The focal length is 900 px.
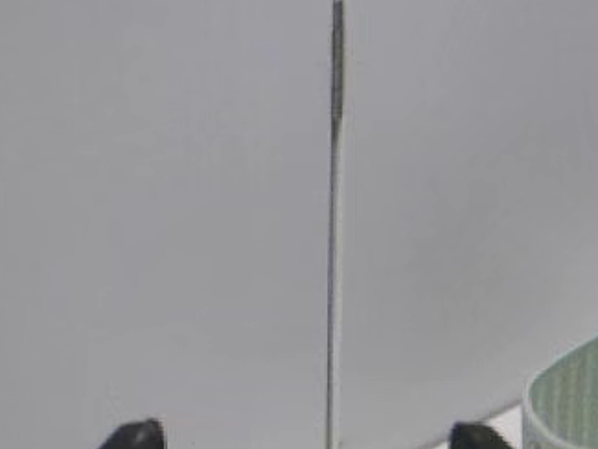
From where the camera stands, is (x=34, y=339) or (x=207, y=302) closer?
(x=34, y=339)

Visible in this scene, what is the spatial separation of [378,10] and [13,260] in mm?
151

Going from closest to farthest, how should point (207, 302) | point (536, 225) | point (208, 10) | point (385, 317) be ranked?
point (208, 10) → point (207, 302) → point (385, 317) → point (536, 225)

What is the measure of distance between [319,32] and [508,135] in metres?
0.119

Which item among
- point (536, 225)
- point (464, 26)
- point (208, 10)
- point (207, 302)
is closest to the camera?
point (208, 10)

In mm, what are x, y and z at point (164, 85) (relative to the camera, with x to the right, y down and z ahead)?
(-41, -43, 279)

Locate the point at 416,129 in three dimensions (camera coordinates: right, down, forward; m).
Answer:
(0.046, -0.037, 0.354)

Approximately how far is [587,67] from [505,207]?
2.81 inches

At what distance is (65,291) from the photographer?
283 millimetres

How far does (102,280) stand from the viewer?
289 mm

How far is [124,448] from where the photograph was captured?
0.351 ft

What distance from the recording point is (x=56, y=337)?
0.939 feet

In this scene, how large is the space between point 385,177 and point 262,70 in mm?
77

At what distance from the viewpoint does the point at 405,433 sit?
1.385 feet

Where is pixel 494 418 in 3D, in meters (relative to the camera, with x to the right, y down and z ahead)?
(0.100, 0.100, 0.465)

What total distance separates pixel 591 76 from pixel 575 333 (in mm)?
146

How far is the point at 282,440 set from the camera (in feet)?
1.218

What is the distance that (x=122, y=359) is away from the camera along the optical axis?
0.306 metres

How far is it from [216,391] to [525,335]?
188 millimetres

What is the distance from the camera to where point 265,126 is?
0.308 metres

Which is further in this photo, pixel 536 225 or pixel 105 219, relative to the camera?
pixel 536 225

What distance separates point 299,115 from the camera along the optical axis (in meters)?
0.315

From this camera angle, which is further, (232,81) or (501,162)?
(501,162)
